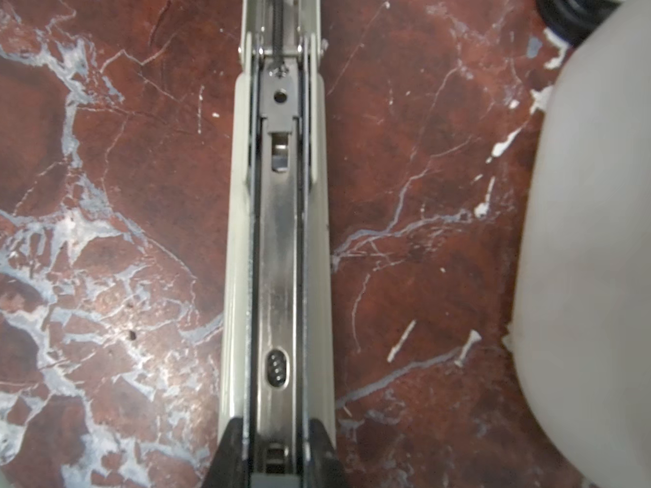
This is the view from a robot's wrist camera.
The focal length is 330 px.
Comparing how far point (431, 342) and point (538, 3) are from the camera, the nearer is point (431, 342).
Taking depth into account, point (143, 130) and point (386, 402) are 5 in apart.
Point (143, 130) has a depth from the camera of 5 in.
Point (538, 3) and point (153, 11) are 6 in apart.
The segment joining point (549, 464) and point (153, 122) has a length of 7 in.
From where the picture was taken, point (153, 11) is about 5 in away.
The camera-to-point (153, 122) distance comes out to 5 in.
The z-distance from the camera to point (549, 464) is 5 in.
